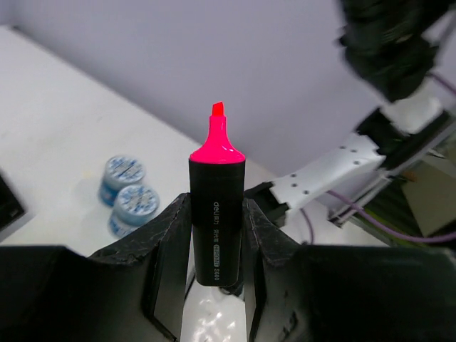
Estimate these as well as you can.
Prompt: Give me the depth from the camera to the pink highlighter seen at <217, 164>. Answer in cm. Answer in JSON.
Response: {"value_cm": 13.2}

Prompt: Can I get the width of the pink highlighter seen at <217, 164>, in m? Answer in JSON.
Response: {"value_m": 0.027}

